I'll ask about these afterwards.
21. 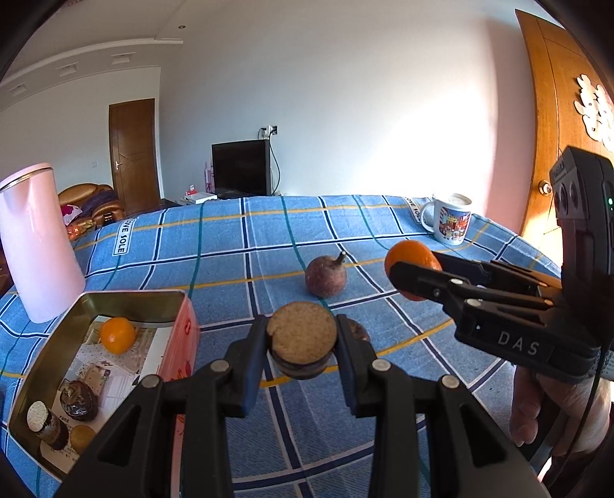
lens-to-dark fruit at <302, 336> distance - 10.6 centimeters.
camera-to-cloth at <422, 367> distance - 17.7 centimeters.
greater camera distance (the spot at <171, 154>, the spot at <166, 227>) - The spot at <171, 154>.
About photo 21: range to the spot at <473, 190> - 88.9 centimeters.
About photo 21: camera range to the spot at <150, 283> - 28.4 centimeters.
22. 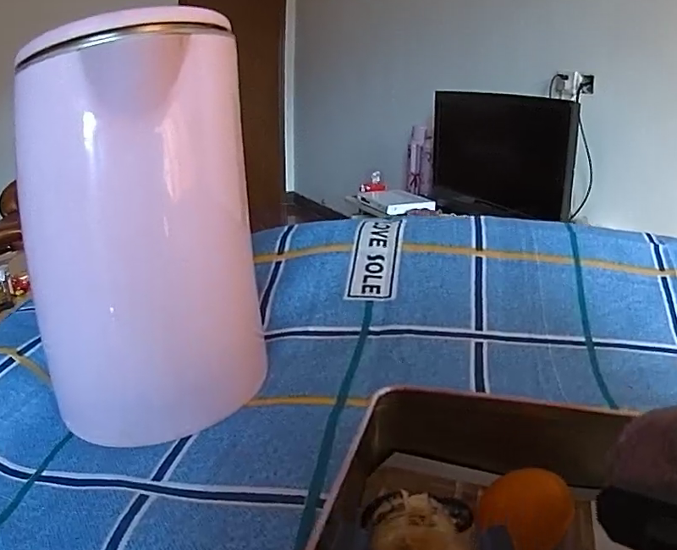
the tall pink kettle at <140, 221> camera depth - 22.9 centimeters.
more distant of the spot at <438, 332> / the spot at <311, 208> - The spot at <311, 208>.
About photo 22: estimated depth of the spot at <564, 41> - 163.0 centimeters.
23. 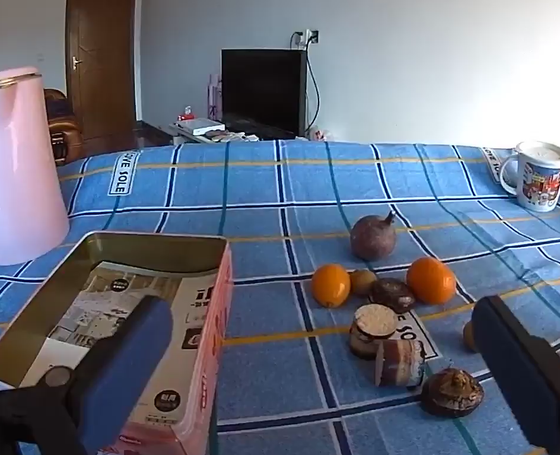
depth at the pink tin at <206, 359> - 21.6 centimeters.
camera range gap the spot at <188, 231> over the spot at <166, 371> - 18.9 centimeters.
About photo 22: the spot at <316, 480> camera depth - 22.0 centimeters.
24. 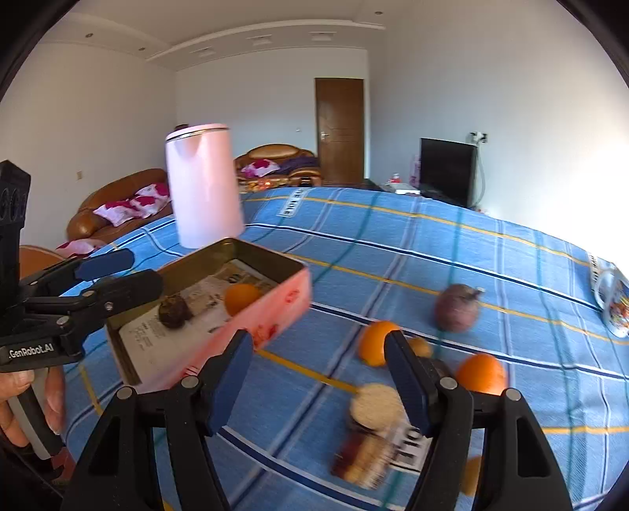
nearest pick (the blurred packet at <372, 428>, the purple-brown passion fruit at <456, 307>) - The blurred packet.
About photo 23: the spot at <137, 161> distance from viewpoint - 51.4 centimeters.
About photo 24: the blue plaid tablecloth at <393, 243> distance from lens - 35.9 centimeters.
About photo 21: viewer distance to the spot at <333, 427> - 13.4 centimeters.
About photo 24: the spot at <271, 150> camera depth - 350.3 centimeters.
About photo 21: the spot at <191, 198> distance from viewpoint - 205.4 centimeters.
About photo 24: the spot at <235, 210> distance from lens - 42.0 centimeters.
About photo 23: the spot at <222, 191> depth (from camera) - 49.7 centimeters.
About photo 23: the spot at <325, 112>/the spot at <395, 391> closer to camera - The spot at <395, 391>.
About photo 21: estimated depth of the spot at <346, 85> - 108.8 centimeters.
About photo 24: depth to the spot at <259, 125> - 359.3 centimeters.
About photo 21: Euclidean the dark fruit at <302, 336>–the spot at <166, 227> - 36.6 centimeters.
